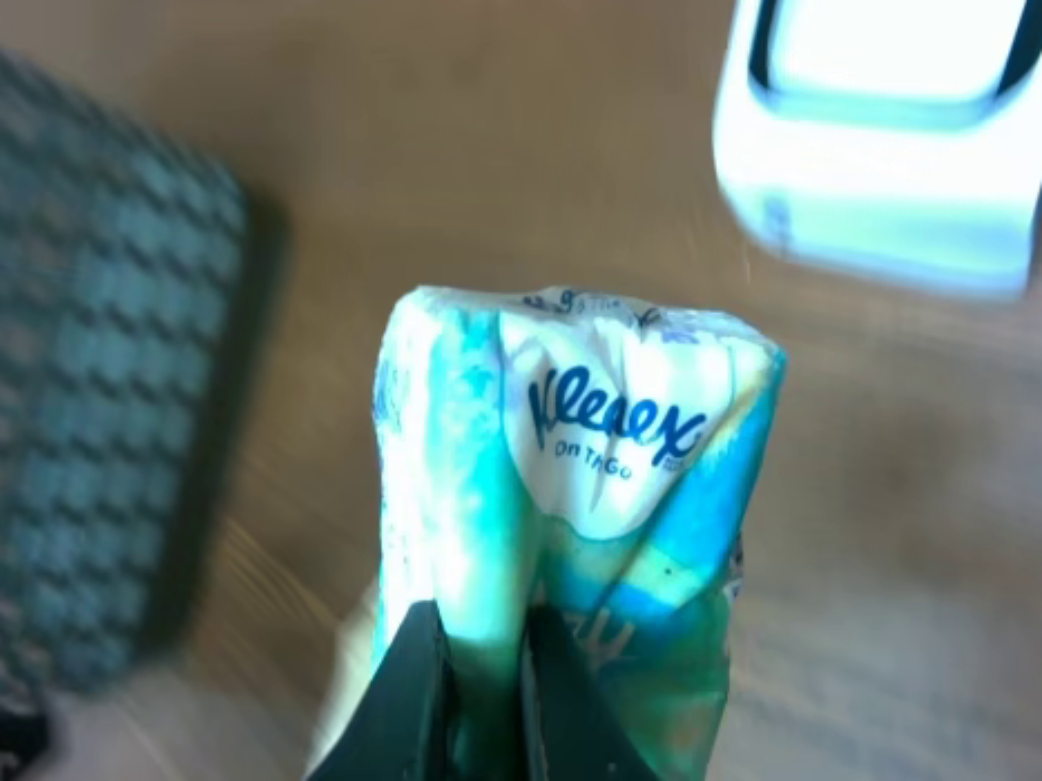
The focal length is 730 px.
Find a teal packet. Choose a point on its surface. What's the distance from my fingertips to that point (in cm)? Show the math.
Where the fingertips would meet: at (505, 640), depth ≈ 9.5 cm
Teal packet: at (574, 405), depth ≈ 8.6 cm
Ahead = object depth - fingertip depth = 8.6 - 9.5 = -0.9 cm
Right of the fingertips ≈ 0.8 cm
Down from the fingertips ≈ -3.1 cm
Straight-line distance = √(ahead² + right² + down²) = √((-0.9)² + 0.8² + (-3.1)²) = 3.3 cm
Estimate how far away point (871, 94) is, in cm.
18.5
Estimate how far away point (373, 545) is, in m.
0.363
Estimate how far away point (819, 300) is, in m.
0.252
